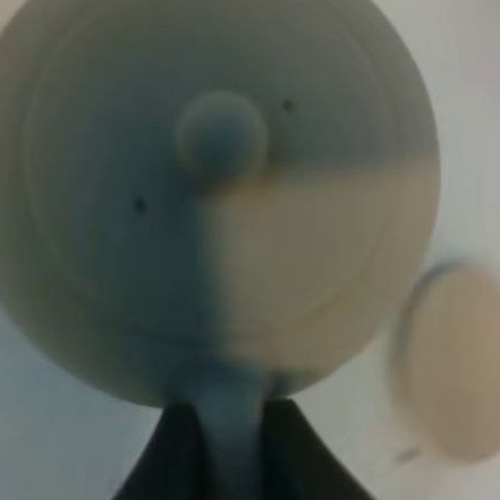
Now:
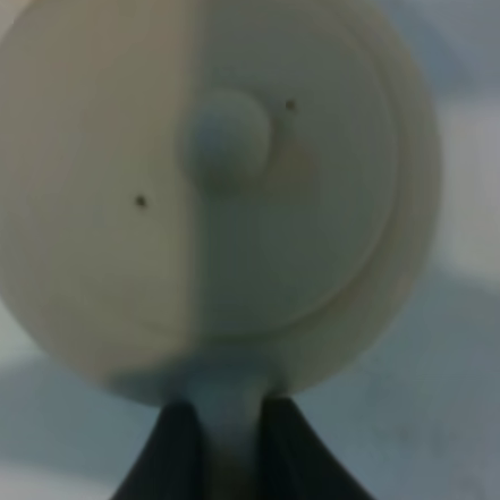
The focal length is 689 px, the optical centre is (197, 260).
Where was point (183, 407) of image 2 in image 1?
on the gripper
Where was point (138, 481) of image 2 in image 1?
on the gripper
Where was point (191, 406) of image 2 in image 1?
on the gripper
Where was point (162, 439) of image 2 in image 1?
on the gripper
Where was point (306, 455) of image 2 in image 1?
on the gripper
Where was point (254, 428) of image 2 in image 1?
on the gripper
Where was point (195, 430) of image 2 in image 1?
on the gripper
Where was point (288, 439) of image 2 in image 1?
on the gripper
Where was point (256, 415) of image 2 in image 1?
on the gripper
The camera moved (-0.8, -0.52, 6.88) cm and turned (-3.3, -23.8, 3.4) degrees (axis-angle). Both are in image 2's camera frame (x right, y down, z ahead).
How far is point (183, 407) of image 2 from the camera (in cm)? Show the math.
Match in image 1: it moves with the camera, so can't triangulate
Depth ≈ 11.4 cm
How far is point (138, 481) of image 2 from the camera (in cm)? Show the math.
Match in image 1: it moves with the camera, so can't triangulate
Depth ≈ 9.1 cm
